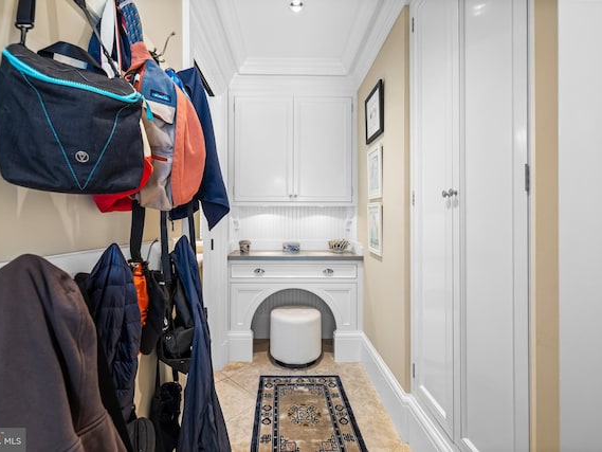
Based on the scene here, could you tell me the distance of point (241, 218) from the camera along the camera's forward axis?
308 cm

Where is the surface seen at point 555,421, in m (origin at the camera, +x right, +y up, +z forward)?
(0.75, -0.58, 0.87)

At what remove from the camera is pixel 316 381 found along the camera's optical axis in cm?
226

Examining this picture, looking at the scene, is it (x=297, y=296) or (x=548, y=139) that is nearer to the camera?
(x=548, y=139)

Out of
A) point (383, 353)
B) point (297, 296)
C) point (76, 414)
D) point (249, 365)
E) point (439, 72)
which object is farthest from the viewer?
point (297, 296)

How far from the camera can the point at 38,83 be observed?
469 millimetres

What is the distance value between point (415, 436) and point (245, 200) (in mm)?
2183

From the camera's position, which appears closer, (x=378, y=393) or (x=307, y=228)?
(x=378, y=393)

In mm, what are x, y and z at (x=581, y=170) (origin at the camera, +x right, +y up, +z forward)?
(785, 154, 831)

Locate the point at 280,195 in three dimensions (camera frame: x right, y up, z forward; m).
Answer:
(-0.20, 0.30, 2.82)

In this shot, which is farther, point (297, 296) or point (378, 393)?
point (297, 296)

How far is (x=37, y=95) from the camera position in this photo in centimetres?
47

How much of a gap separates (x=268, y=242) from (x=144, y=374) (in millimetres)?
2173

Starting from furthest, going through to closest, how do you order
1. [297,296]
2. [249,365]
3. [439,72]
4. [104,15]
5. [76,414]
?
[297,296], [249,365], [439,72], [104,15], [76,414]

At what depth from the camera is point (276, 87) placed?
2.76m

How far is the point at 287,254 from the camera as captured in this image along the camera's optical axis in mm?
2700

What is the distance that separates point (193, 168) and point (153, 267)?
40cm

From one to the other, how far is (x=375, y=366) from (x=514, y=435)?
1.30 m

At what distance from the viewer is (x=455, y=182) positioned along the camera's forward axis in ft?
4.15

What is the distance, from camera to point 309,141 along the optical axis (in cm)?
281

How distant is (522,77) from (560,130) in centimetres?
21

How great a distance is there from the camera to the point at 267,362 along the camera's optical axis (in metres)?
2.57

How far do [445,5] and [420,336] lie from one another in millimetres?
1623
